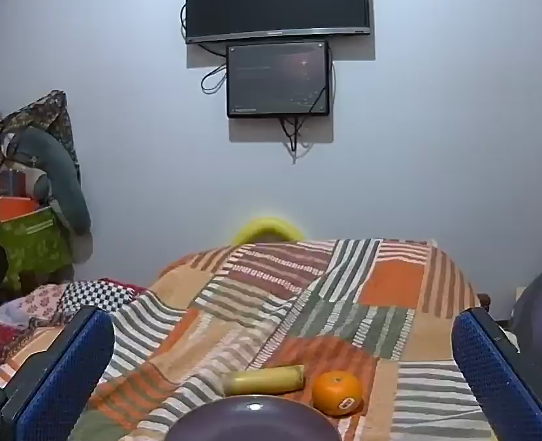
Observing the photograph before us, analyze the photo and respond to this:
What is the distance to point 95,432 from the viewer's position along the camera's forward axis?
15.87 inches

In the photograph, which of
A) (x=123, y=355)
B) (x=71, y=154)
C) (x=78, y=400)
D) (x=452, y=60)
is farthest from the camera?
(x=71, y=154)

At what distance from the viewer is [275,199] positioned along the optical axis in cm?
160.7

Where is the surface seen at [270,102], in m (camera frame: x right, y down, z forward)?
(-0.002, -0.432, 1.445)

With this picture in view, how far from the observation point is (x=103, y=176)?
1.715m

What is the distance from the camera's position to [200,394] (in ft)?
1.625

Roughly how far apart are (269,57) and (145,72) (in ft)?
1.813

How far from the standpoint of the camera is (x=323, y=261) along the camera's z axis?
0.867 metres

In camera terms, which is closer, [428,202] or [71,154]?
[428,202]

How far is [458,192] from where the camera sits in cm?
147.0

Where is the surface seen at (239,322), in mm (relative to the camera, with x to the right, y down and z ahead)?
(-57, 183, 708)

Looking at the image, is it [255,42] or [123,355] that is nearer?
[123,355]

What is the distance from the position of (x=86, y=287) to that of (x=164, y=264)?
664 mm

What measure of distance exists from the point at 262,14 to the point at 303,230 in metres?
0.862

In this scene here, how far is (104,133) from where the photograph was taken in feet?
5.473

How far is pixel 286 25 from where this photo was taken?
1.375m

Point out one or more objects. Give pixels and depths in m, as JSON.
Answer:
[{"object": "bed", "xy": [424, 283], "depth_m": 0.775}]

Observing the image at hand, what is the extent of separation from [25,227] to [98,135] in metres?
0.527
